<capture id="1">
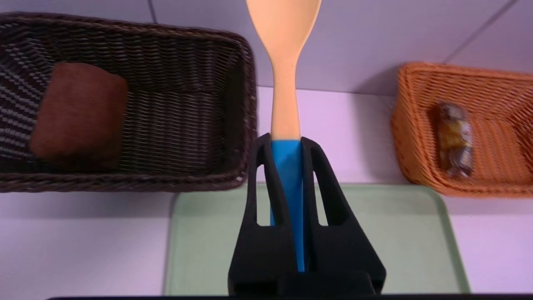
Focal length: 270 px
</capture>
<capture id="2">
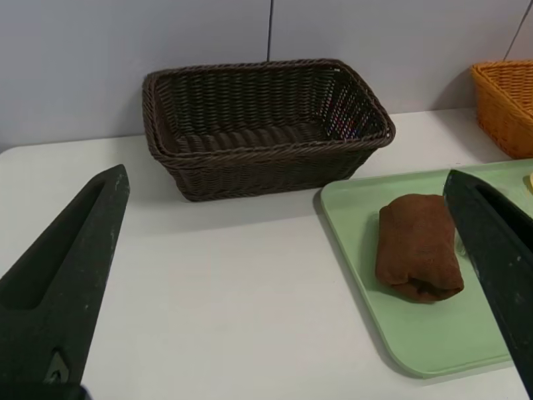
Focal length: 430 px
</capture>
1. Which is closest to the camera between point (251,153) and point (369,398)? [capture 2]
point (369,398)
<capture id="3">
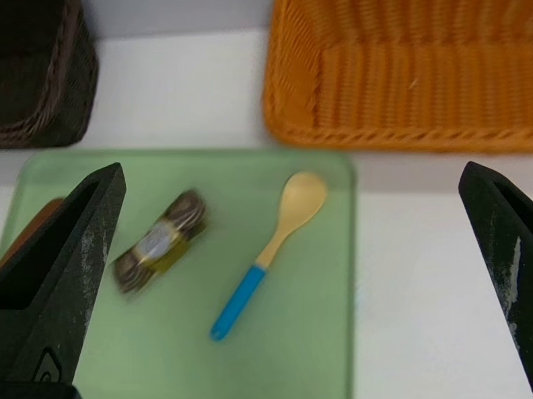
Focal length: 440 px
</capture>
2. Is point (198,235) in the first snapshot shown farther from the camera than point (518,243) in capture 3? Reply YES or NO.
YES.
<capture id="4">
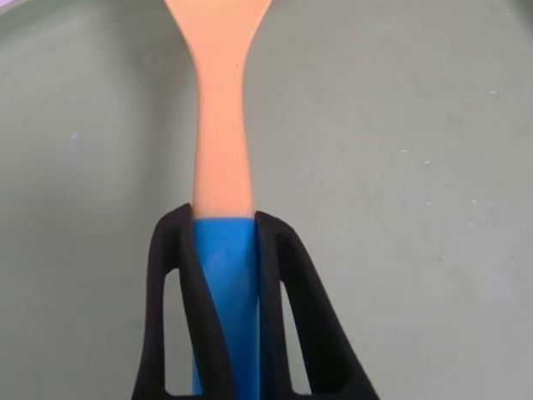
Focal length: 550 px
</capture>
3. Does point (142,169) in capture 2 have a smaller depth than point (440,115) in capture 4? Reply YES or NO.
NO.
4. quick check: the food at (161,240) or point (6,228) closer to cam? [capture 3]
food at (161,240)
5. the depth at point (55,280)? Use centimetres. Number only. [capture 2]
7.8
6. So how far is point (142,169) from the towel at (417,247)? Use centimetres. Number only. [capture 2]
37.0
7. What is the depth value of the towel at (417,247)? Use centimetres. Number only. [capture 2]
43.7
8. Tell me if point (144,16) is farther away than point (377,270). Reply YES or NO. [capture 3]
YES.
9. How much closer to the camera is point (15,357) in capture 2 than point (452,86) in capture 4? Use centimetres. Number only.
13.5
